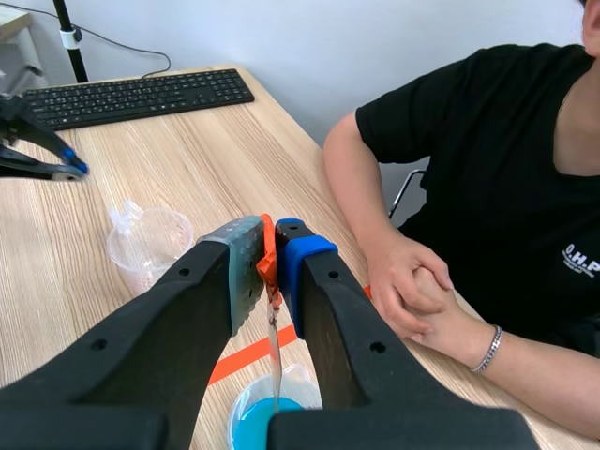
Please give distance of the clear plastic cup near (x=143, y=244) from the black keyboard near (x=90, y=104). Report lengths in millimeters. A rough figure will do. 375 millimeters
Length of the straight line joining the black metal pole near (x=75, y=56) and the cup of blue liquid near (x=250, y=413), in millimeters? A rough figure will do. 774 millimeters
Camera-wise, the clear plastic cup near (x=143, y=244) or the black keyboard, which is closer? The clear plastic cup
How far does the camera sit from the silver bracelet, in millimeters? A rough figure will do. 430 millimeters
